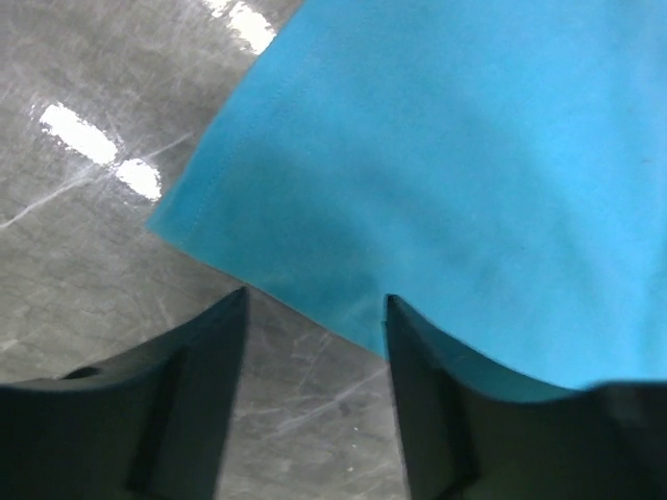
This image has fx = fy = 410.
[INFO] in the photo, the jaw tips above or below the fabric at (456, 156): below
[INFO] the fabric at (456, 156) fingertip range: 8 cm
